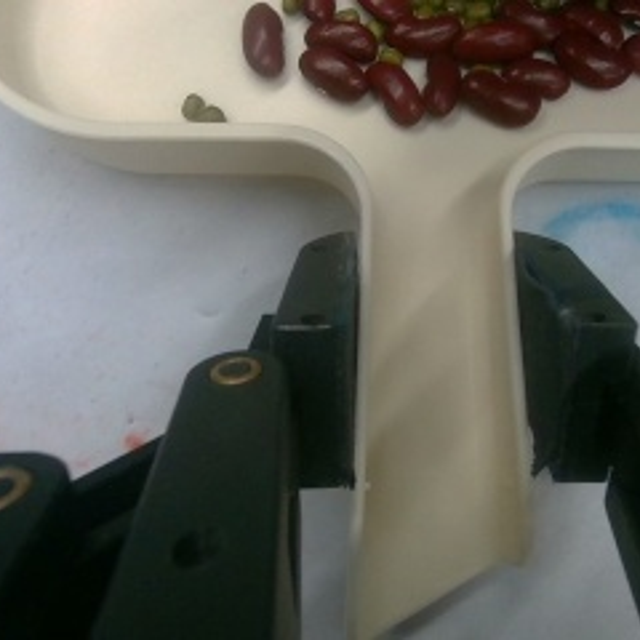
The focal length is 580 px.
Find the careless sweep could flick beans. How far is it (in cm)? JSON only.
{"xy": [462, 52], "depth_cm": 11.6}
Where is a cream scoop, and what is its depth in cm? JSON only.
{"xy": [436, 172], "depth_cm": 11.3}
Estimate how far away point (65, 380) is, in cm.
11.4
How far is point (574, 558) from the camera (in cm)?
10.9
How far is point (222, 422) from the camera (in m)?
0.063
